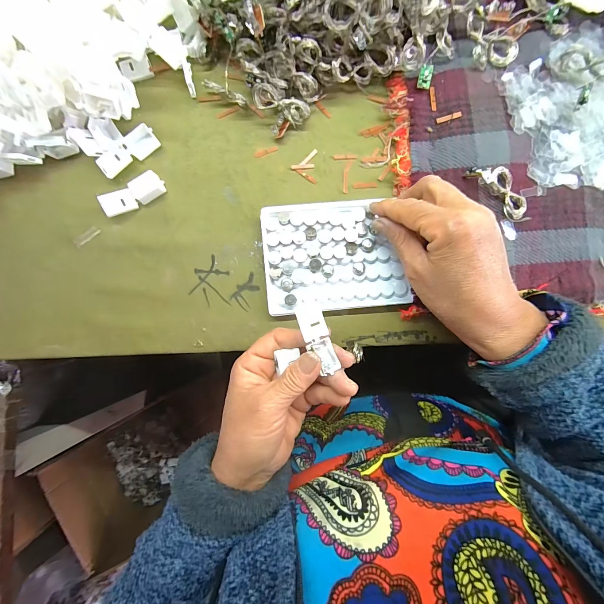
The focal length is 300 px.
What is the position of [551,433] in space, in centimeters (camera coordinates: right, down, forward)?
(18.4, 9.7, 22.5)

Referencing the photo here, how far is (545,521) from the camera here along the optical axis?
17.6 centimetres

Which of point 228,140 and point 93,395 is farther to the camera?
point 93,395

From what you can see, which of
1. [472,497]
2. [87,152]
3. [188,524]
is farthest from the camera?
[87,152]

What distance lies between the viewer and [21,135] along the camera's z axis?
249mm

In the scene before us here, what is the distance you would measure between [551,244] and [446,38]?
20.3cm

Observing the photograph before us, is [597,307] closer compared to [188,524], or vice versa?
[188,524]

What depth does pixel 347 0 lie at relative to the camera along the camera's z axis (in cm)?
23.1

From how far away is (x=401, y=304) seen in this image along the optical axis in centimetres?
27.3

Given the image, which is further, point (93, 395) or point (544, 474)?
point (93, 395)

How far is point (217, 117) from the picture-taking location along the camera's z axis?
0.283 m

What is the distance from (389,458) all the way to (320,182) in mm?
261

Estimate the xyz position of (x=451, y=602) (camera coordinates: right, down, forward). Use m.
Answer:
(0.085, 0.171, 0.174)

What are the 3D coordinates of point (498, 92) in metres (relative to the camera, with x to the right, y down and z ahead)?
(0.178, -0.190, 0.277)

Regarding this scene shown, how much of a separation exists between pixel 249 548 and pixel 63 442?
1.313 ft

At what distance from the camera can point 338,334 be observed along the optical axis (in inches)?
10.80

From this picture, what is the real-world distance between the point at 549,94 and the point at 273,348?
0.328 metres

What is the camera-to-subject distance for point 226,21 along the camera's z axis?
0.254m

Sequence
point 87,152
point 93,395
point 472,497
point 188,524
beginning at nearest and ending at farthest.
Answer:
point 472,497 < point 188,524 < point 87,152 < point 93,395

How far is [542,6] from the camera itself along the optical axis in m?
0.262

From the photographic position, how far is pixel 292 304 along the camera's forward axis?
262mm

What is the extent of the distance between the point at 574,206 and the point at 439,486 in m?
0.267

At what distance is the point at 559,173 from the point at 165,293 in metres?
0.367
